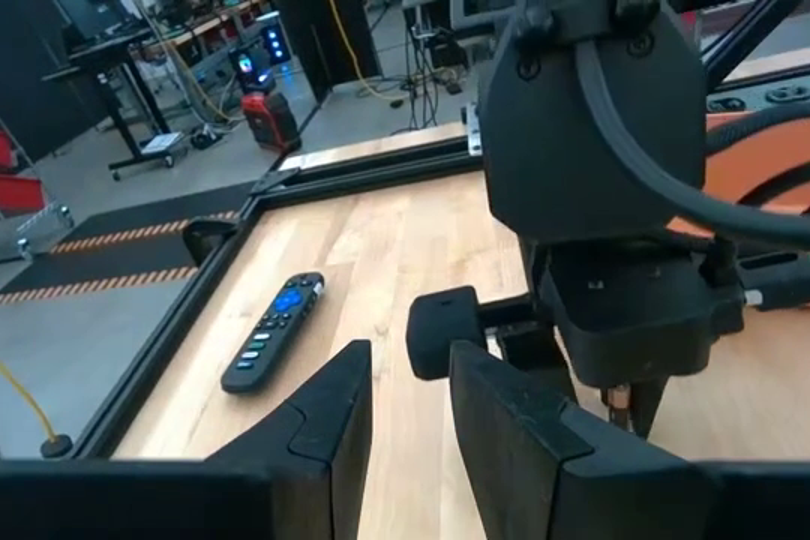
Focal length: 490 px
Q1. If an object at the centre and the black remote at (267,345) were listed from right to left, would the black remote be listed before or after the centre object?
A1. After

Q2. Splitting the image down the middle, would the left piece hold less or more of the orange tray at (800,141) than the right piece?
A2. Less

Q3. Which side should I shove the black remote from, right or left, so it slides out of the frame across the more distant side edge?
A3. Left

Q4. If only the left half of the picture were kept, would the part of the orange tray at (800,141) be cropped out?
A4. Yes

